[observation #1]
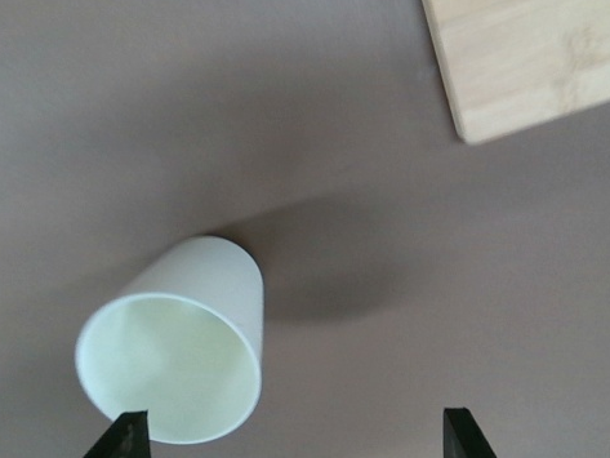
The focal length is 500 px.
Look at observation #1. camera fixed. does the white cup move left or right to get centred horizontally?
Right.

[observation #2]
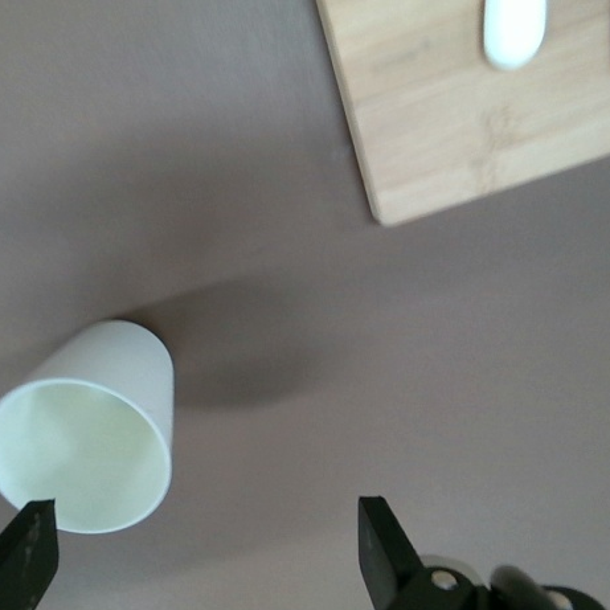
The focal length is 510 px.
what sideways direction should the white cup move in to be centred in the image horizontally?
Right.

